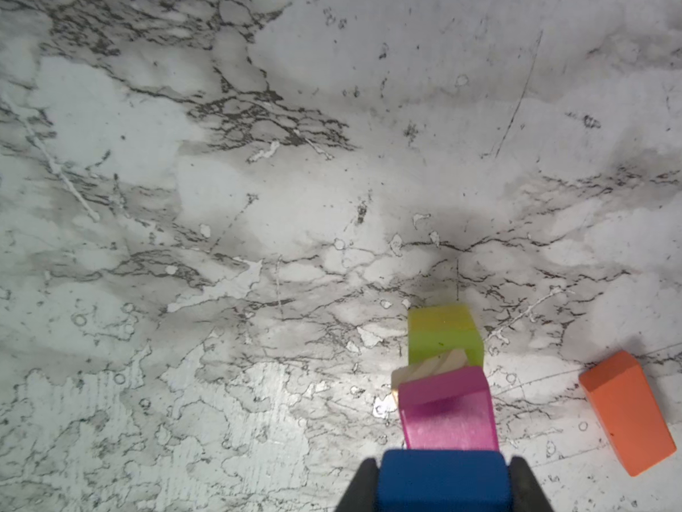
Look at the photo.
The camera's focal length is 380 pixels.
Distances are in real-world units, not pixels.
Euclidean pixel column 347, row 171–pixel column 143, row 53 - 9.1 centimeters
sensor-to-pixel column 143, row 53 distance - 18.3 centimeters
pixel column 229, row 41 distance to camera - 17.6 centimeters
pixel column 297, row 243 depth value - 19.0 centimeters
